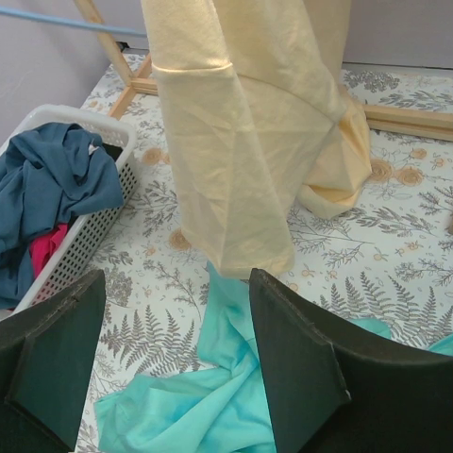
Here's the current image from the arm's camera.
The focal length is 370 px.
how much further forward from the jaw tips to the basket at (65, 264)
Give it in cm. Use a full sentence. Along the tool axis, the basket at (65, 264) sits beyond the tool tip by 22.3 cm.
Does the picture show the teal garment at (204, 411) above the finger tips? No.
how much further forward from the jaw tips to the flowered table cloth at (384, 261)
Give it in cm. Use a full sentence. Along the tool axis, the flowered table cloth at (384, 261) sits beyond the tool tip by 18.0 cm.
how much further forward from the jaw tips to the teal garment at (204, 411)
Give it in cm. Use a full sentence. Along the tool axis, the teal garment at (204, 411) sits beyond the tool tip by 2.2 cm.
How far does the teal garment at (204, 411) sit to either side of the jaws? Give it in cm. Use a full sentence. The TCP must translate sideways to align with the teal garment at (204, 411), by 2.6 cm to the right.
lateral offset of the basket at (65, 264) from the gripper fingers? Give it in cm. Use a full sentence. The side offset from the fingertips to the basket at (65, 264) works out to 16.5 cm to the left.
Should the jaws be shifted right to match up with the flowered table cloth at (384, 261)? yes
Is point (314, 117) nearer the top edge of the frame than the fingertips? Yes.
